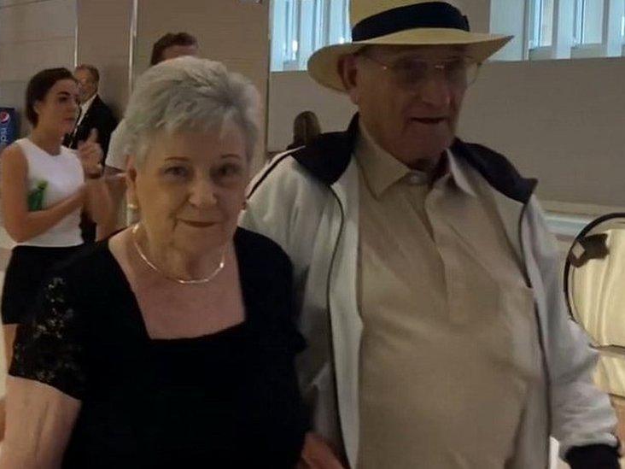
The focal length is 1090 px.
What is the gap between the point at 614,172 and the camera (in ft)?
55.5

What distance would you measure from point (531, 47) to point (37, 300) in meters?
18.0

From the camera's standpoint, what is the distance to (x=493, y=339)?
1.88 meters

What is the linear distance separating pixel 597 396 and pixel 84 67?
13.1 ft

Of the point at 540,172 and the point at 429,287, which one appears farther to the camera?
the point at 540,172

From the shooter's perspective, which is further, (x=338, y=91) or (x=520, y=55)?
(x=520, y=55)

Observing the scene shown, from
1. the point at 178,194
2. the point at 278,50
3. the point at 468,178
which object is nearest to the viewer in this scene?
the point at 178,194

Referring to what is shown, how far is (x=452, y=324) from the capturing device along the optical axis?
187 cm

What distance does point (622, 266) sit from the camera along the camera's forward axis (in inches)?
223

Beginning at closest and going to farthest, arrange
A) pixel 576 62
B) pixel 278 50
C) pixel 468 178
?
pixel 468 178, pixel 576 62, pixel 278 50

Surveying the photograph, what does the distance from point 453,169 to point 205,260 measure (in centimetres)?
50

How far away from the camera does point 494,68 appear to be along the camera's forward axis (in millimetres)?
18651

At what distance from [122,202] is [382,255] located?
2.51m

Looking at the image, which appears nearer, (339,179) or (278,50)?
(339,179)

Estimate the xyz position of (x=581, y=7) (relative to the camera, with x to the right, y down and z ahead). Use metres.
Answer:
(4.44, -3.74, 17.99)

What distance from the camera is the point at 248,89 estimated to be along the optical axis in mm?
1725

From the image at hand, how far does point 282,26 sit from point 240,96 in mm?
22596

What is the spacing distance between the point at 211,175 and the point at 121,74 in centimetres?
371

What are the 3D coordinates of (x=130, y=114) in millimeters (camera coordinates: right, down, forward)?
(-285, -187, 1696)

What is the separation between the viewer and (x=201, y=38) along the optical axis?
476cm

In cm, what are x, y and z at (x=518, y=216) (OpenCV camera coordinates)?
(37, -3, 196)

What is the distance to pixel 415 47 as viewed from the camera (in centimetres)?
186

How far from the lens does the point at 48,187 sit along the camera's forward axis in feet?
12.9
